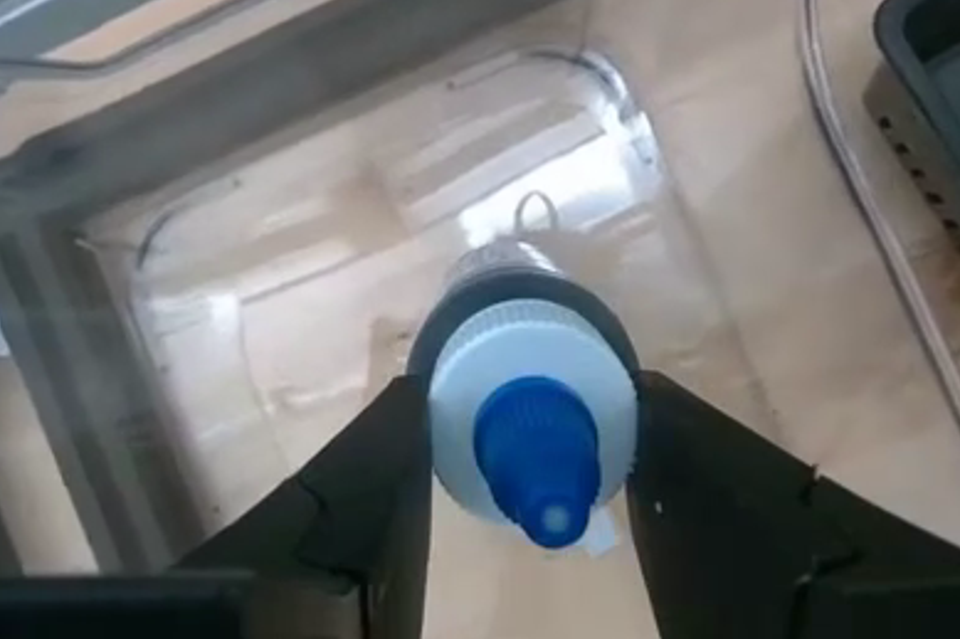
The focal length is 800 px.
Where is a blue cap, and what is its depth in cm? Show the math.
Position in the image: (526, 408)
Edges: (535, 378), (535, 544)
Apparent span = 544 − 378 = 166 px
Real span ≈ 1.8 cm
Distance from the camera = focal length × real span ÷ apparent span = 800 × 1.8 ÷ 166 = 8.7 cm
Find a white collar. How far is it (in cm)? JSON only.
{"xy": [445, 420], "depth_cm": 9.5}
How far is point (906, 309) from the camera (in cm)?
19.6
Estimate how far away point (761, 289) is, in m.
0.199
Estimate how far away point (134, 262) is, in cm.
21.5
